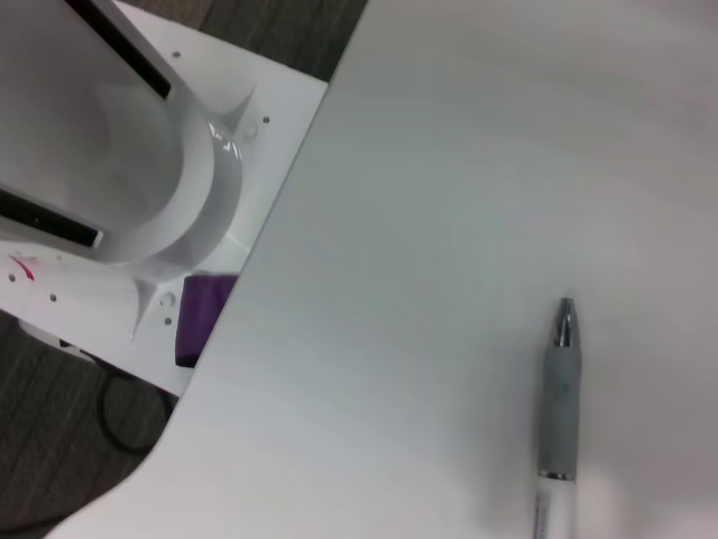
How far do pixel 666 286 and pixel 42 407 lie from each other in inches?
40.46

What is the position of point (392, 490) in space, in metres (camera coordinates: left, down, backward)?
(-0.008, 0.071, -0.221)

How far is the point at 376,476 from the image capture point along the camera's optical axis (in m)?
0.22

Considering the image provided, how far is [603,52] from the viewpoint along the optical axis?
236mm

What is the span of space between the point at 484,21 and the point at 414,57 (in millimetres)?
27

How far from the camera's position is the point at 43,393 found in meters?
1.04

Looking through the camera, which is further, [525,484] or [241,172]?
[241,172]

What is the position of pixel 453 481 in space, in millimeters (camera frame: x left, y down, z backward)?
(-28, 67, -219)

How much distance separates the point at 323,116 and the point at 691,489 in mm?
172

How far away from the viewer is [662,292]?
0.725 feet

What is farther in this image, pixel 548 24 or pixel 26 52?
pixel 26 52

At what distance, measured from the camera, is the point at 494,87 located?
238mm

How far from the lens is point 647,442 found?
21.4 centimetres

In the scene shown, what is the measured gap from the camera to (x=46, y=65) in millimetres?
466

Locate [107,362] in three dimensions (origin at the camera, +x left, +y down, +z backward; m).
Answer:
(0.295, 0.104, -0.779)

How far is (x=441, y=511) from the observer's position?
21.8 centimetres

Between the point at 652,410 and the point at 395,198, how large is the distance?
108 mm

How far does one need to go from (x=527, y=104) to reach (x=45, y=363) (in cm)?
99.9

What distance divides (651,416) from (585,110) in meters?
0.10

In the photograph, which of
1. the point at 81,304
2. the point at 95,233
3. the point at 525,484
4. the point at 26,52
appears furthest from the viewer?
the point at 81,304

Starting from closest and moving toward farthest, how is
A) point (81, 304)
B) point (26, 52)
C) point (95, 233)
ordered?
point (26, 52) → point (95, 233) → point (81, 304)

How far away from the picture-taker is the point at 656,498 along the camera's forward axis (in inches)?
8.33

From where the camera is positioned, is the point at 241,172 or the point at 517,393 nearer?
the point at 517,393
